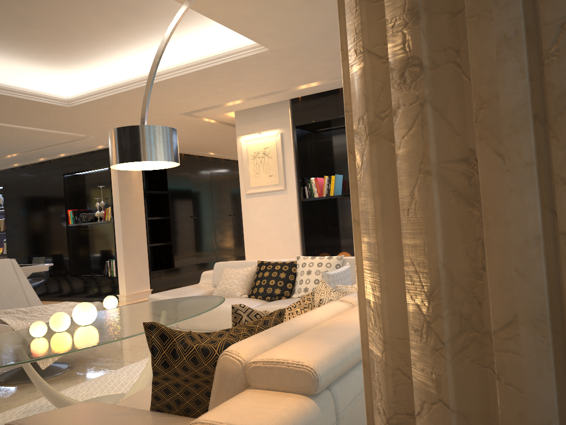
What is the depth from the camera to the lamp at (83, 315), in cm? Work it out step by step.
Edge pixels: (72, 314), (97, 314)
Physical size parallel to the image plane ≈ 15.8 cm
Size in pixels = 97 - 72 = 25 px
Focal length ≈ 490 px
Depth = focal length * physical size / size in pixels = 490 * 15.8 / 25 = 309.7 cm
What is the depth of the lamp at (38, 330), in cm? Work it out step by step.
Edge pixels: (29, 329), (47, 329)
Physical size parallel to the image plane ≈ 10.4 cm
Size in pixels = 47 - 29 = 18 px
Depth = focal length * physical size / size in pixels = 490 * 10.4 / 18 = 283.1 cm
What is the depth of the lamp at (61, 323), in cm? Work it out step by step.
Edge pixels: (49, 322), (70, 322)
Physical size parallel to the image plane ≈ 12.8 cm
Size in pixels = 70 - 49 = 21 px
Depth = focal length * physical size / size in pixels = 490 * 12.8 / 21 = 298.7 cm
